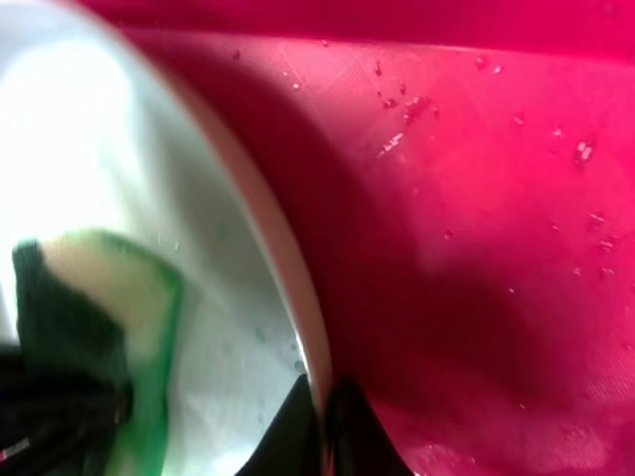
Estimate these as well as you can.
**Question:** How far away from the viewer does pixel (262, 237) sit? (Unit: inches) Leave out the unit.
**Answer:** 3.7

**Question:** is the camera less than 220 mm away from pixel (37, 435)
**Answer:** yes

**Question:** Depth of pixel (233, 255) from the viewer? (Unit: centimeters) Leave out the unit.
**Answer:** 10.7

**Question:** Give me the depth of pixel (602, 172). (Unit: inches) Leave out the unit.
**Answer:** 2.6

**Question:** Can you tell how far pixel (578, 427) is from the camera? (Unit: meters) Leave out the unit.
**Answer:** 0.075

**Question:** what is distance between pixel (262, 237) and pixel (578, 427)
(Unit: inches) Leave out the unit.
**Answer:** 2.8

